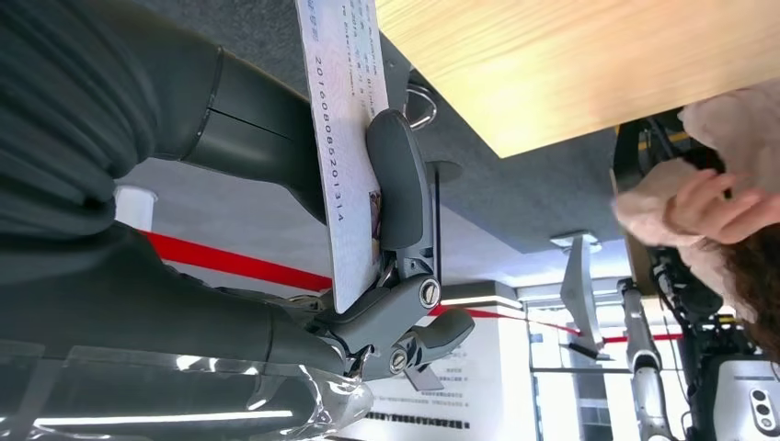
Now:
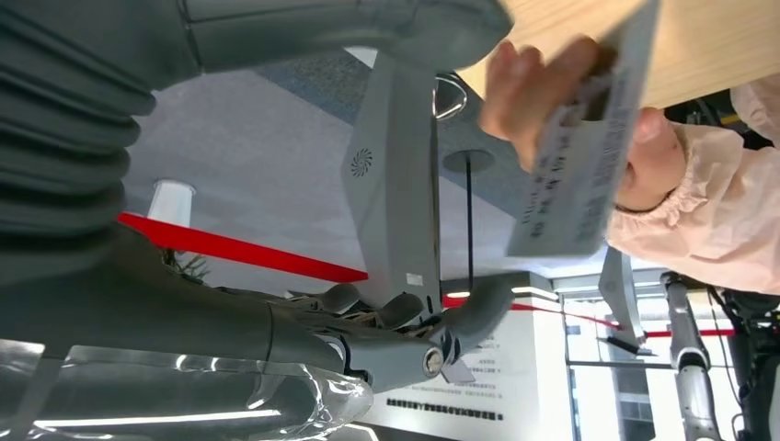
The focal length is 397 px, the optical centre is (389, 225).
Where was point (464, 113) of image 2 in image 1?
[433, 125]
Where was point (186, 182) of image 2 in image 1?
[147, 188]
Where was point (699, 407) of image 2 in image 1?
[652, 406]
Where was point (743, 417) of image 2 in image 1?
[691, 414]
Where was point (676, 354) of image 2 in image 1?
[632, 356]
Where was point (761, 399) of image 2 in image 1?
[706, 396]
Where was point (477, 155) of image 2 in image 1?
[446, 166]
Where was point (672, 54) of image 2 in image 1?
[629, 74]
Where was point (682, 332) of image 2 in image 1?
[636, 335]
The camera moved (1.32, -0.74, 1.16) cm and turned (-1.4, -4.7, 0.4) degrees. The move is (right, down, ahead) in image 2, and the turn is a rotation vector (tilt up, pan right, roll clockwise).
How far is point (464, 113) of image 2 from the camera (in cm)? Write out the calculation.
Match in image 1: (433, 125)
Lens distortion: small
With the camera's turn undone = (433, 125) rotated by (1.4, 4.7, -0.4) degrees = (466, 113)
Parallax in x = 466 - 464 = 2 px, too small to triangulate
Estimated depth ≈ 194.2 cm
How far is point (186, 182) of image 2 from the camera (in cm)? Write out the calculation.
Match in image 1: (147, 188)
Lens distortion: small
With the camera's turn undone = (147, 188) rotated by (1.4, 4.7, -0.4) degrees = (189, 182)
Parallax in x = 189 - 186 = 3 px, too small to triangulate
Estimated depth ≈ 293.5 cm
